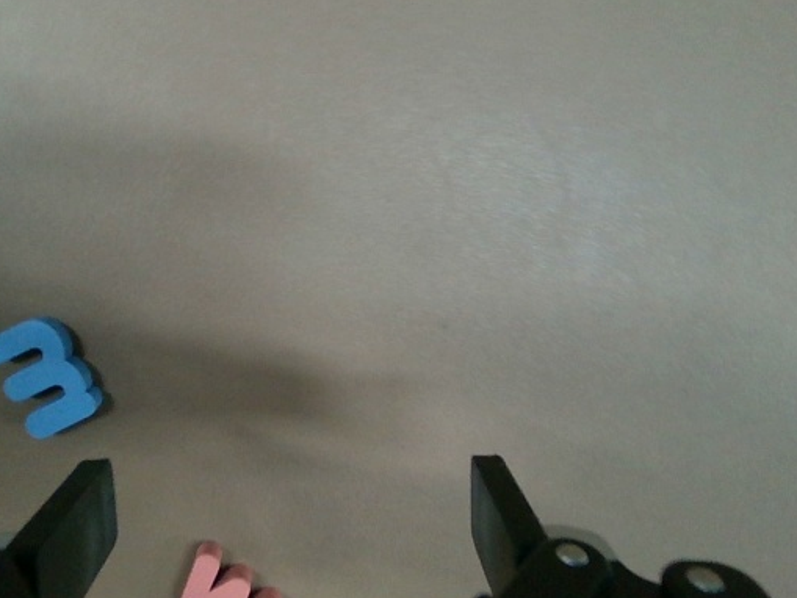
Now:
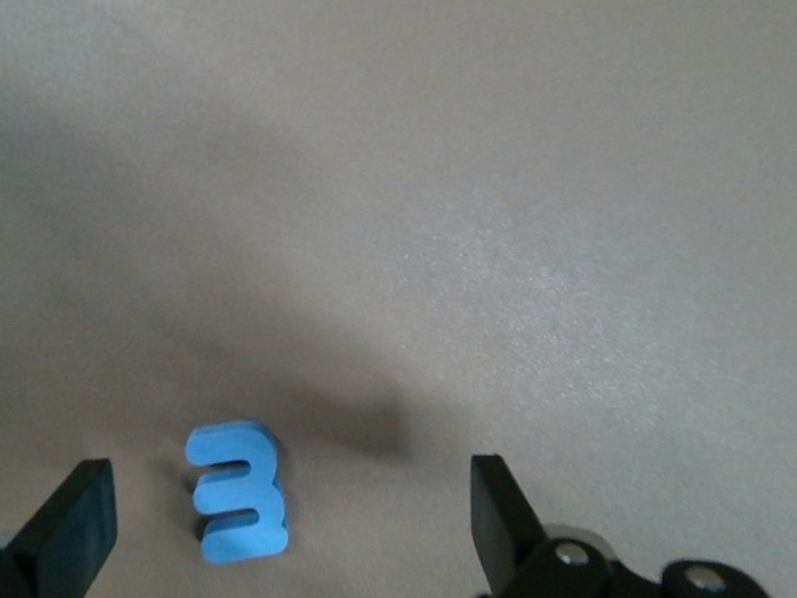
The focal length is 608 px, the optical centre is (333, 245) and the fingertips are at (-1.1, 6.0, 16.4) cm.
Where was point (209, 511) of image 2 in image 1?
[21, 397]
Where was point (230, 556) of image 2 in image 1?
[51, 428]
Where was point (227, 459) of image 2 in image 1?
[21, 351]
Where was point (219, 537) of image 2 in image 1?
[37, 415]
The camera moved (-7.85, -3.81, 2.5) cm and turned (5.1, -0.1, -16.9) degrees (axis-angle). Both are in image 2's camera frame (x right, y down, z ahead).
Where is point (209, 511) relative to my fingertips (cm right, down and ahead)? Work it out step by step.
Same point in image 1: (21, 397)
Lens distortion: small
Corrected for the turn = (21, 397) rotated by (-5.1, 0.1, 16.9) degrees = (-23, 355)
Parallax in x = -23 − 209 = -232 px
Pixels from centre = -23 − 333 = -356 px
Depth = (focal length × move right − pixels from centre × move ahead) ÷ parallax = (608 × (-7.85) − (-356) × 2.5) ÷ (-232) = (-4772.8 − (-890)) ÷ (-232) = -3882.8 ÷ (-232) = 16.7 cm
Right of the camera = (x − centre x) × depth ÷ focal length = (209 − 333) × 16.7 ÷ 608 = -3.4 cm
Down from the camera = (y − centre y) × depth ÷ focal length = (511 − 245) × 16.7 ÷ 608 = 7.3 cm
From the fingertips = (right, down, depth) − fingertips = (-3.4, 7.3, 16.7) − (-1.1, 6.0, 16.4) = (-2.3, 1.3, 0.3) cm
Would closing now pinch that exact spot? maybe
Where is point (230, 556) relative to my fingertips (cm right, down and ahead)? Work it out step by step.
Same point in image 1: (51, 428)
Lens distortion: small
Corrected for the turn = (51, 428) rotated by (-5.1, 0.1, 16.9) degrees = (-5, 394)
Parallax in x = -5 − 230 = -235 px
Pixels from centre = -5 − 333 = -338 px
Depth = (focal length × move right − pixels from centre × move ahead) ÷ parallax = (608 × (-7.85) − (-338) × 2.5) ÷ (-235) = (-4772.8 − (-845)) ÷ (-235) = -3927.8 ÷ (-235) = 16.7 cm
Right of the camera = (x − centre x) × depth ÷ focal length = (230 − 333) × 16.7 ÷ 608 = -2.8 cm
Down from the camera = (y − centre y) × depth ÷ focal length = (556 − 245) × 16.7 ÷ 608 = 8.5 cm
From the fingertips = (right, down, depth) − fingertips = (-2.8, 8.5, 16.7) − (-1.1, 6.0, 16.4) = (-1.7, 2.5, 0.3) cm
Would closing now pinch that exact spot? no
